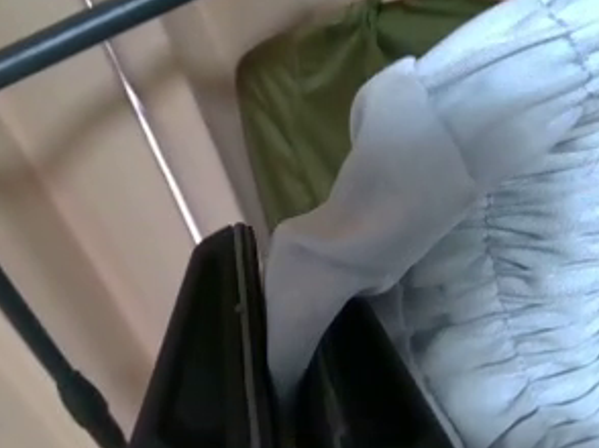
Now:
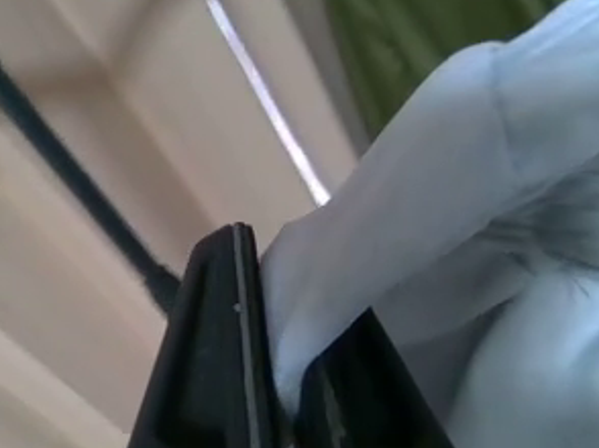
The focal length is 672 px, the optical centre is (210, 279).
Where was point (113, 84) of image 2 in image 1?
[40, 183]
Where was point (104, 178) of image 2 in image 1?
[23, 272]
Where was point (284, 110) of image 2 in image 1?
[201, 227]
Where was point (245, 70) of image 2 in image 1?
[169, 189]
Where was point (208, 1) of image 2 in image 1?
[142, 126]
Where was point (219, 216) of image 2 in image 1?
[129, 313]
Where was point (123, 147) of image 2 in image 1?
[43, 244]
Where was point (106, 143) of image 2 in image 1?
[28, 240]
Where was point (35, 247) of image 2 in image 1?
out of view
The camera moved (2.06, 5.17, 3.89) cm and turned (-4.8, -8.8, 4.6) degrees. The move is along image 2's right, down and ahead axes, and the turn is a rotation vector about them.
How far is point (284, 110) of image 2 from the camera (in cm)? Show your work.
In image 1: (201, 227)
Lens distortion: small
With the camera's turn undone = (201, 227) rotated by (4.8, 8.8, -4.6) degrees = (299, 166)
Parallax in y = 166 − 110 = 56 px
Pixels from centre = 166 − 279 = -113 px
Depth = (focal length × move down − pixels from centre × move ahead) / parallax = (672 × 5.17 − (-113) × 3.89) / 56 = (3474.24 − (-439.57)) / 56 = 3913.81 / 56 = 69.9 cm
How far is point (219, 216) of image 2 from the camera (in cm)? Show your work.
In image 1: (129, 313)
Lens distortion: small
With the camera's turn undone = (129, 313) rotated by (4.8, 8.8, -4.6) degrees = (233, 259)
Parallax in y = 259 − 216 = 43 px
Pixels from centre = 259 − 279 = -20 px
Depth = (focal length × move down − pixels from centre × move ahead) / parallax = (672 × 5.17 − (-20) × 3.89) / 43 = (3474.24 − (-77.8)) / 43 = 3552.04 / 43 = 82.6 cm
